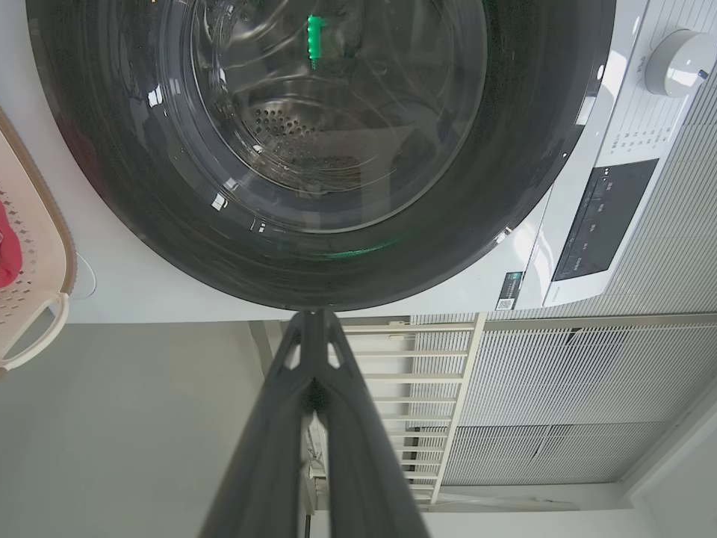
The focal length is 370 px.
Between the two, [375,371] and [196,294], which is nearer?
[196,294]

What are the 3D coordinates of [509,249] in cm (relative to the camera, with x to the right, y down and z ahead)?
(18.9, -2.2, 48.6)

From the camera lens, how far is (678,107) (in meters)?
0.404

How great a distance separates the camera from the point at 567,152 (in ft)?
1.211

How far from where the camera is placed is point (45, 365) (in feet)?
1.707

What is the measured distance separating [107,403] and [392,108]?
2.430 feet

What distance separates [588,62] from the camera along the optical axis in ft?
1.065

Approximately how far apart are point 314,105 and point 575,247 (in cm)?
36.6

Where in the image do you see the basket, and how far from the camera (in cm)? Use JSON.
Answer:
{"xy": [36, 223], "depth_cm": 40.1}

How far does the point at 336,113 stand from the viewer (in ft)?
1.348

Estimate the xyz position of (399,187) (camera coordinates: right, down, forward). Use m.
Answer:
(0.046, -0.091, 0.426)

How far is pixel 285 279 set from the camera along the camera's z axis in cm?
44.3

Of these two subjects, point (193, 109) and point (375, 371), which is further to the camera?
point (375, 371)

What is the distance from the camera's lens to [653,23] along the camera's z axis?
1.149ft

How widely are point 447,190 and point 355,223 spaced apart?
106mm

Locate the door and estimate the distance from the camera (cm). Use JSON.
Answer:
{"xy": [320, 149], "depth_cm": 42.9}

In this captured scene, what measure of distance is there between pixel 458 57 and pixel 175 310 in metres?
0.477

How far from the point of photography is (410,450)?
102.29 inches

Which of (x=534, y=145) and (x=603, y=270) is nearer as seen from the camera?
(x=534, y=145)
